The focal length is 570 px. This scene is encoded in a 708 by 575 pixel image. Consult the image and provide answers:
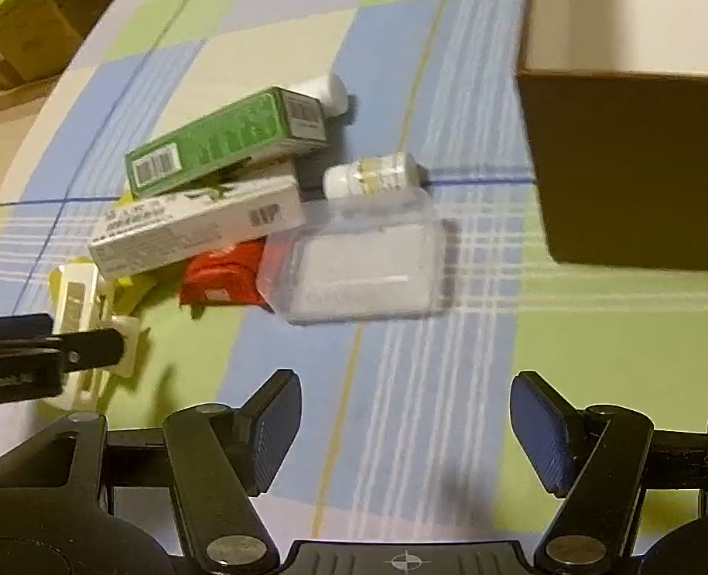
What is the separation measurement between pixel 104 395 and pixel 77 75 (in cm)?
39.5

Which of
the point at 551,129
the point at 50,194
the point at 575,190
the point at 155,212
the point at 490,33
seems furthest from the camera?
the point at 50,194

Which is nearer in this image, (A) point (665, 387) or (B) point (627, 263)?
(A) point (665, 387)

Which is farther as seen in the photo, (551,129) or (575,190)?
(575,190)

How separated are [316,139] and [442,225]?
0.293 ft

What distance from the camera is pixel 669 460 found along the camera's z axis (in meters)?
0.081

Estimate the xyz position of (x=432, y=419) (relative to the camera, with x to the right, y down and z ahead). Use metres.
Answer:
(0.034, 0.059, 0.251)

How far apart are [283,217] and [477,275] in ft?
0.367

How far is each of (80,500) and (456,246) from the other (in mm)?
246

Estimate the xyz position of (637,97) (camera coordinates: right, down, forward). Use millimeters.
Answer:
(88, -58, 158)

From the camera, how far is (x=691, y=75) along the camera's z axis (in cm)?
14.3

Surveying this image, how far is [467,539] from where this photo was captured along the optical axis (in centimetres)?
22.0

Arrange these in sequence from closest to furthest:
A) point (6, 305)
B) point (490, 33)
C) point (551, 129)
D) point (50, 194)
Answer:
point (551, 129) → point (490, 33) → point (6, 305) → point (50, 194)

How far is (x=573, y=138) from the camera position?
187mm

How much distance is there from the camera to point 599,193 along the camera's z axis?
0.208 meters

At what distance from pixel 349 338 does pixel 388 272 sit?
4.0 cm

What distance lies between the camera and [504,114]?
0.319 meters

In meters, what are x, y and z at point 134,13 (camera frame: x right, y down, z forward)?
(-0.256, -0.303, 0.572)

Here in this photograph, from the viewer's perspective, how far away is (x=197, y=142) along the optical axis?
0.315 metres

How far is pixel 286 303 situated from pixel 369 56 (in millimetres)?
191

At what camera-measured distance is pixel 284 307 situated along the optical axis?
0.312 metres

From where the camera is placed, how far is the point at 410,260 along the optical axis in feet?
0.975

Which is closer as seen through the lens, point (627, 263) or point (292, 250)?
point (627, 263)
